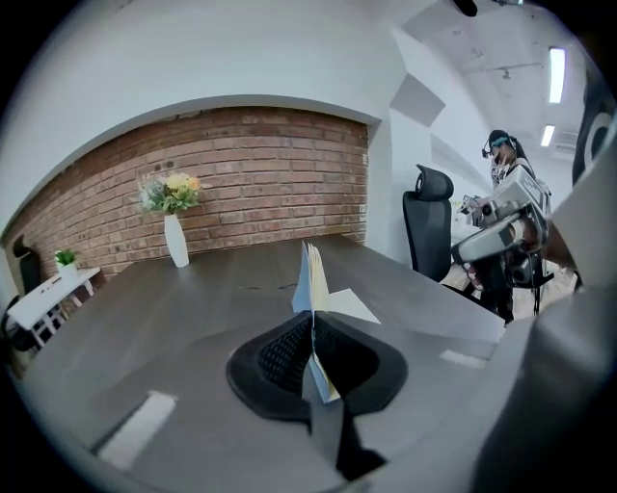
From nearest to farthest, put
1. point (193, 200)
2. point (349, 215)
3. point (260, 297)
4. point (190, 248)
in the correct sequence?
1. point (260, 297)
2. point (193, 200)
3. point (190, 248)
4. point (349, 215)

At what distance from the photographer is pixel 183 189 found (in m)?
0.39

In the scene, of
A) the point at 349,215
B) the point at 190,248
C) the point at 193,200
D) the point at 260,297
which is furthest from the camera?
the point at 349,215

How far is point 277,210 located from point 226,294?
46.8 centimetres

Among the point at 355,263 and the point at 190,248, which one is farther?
the point at 190,248

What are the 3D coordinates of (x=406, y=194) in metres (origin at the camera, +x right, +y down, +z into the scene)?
(0.416, -0.216, 0.545)

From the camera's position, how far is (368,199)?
852 mm

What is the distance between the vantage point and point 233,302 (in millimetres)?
315

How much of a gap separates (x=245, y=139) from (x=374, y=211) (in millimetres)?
790

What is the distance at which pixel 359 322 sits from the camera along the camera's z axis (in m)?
0.26

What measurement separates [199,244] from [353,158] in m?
0.94

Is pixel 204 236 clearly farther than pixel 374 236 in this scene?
No

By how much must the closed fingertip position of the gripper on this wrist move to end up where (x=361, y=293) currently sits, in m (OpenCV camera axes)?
(0.120, 0.071, 0.234)

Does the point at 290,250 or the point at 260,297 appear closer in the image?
the point at 260,297

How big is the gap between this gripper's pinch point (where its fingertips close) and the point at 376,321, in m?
0.22

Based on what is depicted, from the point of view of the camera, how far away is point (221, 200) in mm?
595

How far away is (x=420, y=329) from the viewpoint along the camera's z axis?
0.22 metres

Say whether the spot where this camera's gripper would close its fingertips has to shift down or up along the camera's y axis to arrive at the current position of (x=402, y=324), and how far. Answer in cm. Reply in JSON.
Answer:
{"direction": "down", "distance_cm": 10.8}

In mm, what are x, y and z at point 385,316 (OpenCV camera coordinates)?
(156, 152, 265)

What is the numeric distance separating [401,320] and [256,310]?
1.011 ft

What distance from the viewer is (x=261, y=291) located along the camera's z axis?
1.190 feet

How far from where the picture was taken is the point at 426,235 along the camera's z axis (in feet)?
1.97

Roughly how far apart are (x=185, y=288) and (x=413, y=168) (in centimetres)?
116.7

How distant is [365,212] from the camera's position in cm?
88.4

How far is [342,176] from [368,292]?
0.65m

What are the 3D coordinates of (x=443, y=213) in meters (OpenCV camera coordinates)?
(0.781, -0.178, 0.663)

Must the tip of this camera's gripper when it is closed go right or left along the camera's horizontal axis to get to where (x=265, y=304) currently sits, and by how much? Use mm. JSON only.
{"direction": "left", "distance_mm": 111}
